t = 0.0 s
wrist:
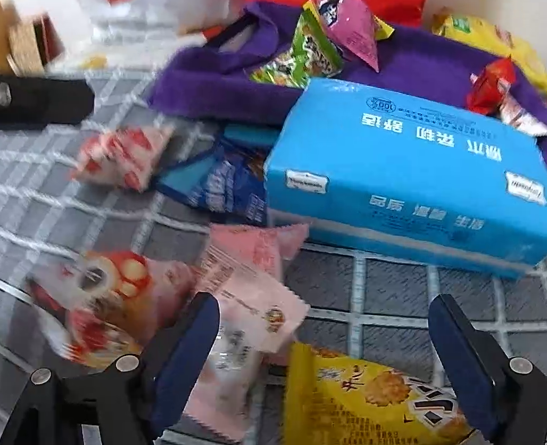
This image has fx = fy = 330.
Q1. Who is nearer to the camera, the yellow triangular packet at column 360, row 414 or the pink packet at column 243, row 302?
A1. The yellow triangular packet.

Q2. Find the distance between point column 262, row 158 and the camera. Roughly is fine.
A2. Approximately 21cm.

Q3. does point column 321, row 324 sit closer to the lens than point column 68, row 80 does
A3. No.

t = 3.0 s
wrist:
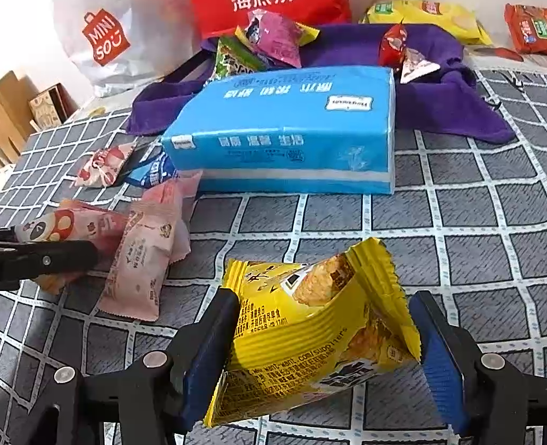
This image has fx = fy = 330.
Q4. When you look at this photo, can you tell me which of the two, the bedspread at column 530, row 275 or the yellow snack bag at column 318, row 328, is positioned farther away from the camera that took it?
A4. The bedspread.

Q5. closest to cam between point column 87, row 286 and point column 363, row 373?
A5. Point column 363, row 373.

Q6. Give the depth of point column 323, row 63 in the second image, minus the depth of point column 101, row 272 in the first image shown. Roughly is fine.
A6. 25cm.

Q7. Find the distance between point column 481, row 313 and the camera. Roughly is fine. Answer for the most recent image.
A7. Approximately 13cm.

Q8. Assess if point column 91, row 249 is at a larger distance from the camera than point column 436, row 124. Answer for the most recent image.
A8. No.

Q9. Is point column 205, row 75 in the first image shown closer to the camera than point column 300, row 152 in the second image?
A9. No.

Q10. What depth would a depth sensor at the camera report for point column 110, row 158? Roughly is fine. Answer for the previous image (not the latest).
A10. Approximately 20cm.

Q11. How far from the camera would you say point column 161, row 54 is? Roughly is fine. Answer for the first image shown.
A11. Approximately 34cm.

